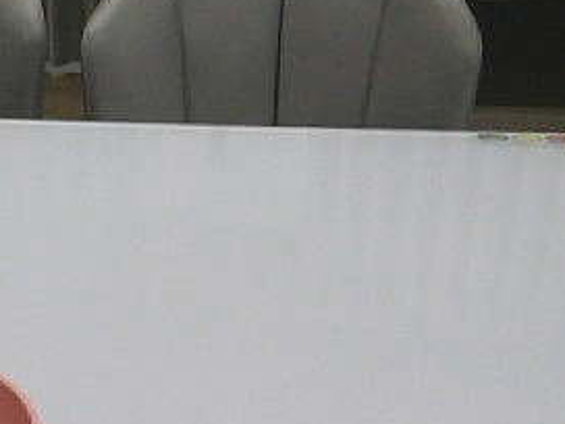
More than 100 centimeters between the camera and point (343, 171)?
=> No
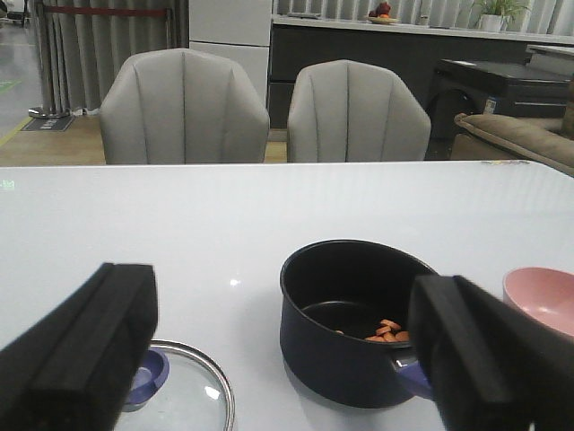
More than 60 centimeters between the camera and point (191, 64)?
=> Yes
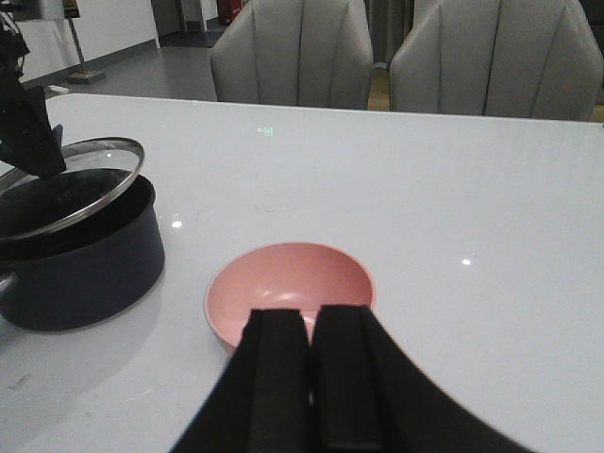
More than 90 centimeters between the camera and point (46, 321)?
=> No
